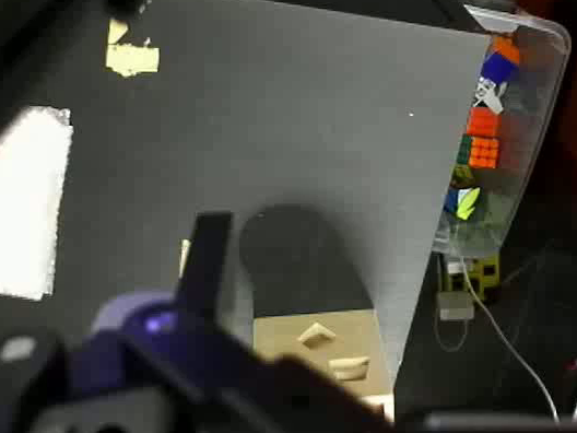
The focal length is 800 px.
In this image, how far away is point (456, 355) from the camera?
2.075 meters

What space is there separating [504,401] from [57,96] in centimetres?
170.3

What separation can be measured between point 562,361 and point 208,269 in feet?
6.981

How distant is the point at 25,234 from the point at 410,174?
0.411 meters

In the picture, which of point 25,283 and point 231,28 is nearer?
point 231,28

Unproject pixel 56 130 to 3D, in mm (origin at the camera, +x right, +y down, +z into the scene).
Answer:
(-230, -86, 793)

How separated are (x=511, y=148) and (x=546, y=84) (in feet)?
0.520

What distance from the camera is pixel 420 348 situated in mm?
2050

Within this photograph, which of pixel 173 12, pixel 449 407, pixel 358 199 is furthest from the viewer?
pixel 449 407

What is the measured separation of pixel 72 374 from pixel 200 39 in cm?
68.2

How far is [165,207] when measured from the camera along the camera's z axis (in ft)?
2.804

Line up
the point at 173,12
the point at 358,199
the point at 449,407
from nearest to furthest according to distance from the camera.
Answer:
1. the point at 173,12
2. the point at 358,199
3. the point at 449,407

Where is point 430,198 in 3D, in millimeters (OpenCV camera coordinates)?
(155, -20, 880)

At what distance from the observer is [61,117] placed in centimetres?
79.2

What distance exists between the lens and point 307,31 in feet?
2.527

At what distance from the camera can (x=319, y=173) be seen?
2.791ft

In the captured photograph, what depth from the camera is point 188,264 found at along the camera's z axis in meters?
0.137

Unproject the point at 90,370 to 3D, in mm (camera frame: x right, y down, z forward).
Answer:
(-28, 21, 115)

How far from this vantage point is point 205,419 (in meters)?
0.098

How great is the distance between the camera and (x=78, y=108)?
792 mm

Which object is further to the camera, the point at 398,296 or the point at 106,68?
the point at 398,296

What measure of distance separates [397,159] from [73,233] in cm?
35.4

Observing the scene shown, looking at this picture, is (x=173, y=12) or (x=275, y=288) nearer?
(x=173, y=12)
